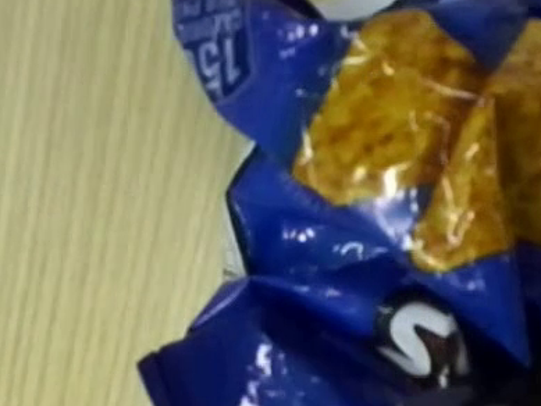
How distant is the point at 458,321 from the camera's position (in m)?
0.14

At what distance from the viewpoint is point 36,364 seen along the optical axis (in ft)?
0.93

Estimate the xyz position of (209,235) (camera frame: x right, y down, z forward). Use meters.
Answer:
(-0.016, 0.009, 0.270)

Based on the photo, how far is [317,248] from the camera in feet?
0.50

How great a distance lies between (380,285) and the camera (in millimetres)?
149

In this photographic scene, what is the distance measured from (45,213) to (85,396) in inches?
2.16

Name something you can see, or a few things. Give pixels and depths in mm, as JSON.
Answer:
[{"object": "bag", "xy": [320, 232], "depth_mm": 152}]

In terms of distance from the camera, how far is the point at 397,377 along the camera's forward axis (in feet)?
0.49

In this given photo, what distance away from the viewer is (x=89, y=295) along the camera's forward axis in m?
0.28

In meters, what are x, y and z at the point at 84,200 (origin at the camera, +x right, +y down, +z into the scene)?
(-0.049, 0.000, 0.269)

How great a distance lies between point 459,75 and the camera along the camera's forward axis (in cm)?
14.3

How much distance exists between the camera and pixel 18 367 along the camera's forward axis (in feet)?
0.94

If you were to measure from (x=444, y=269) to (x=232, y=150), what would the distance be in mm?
129
